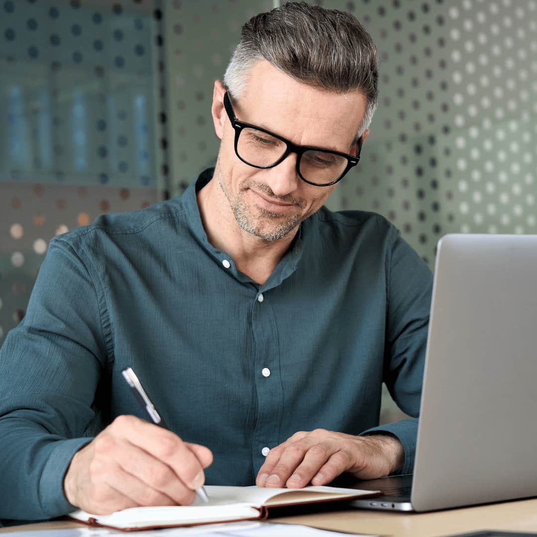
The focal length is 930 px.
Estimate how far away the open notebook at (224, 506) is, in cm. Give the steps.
Edges: (71, 518), (370, 490)
Real size ≈ 29.6 cm
Apparent size = sqrt((370 - 71)^2 + (518 - 490)^2) = 300 px
Distance from the camera = focal length * real size / apparent size = 930 * 29.6 / 300 = 91.8 cm
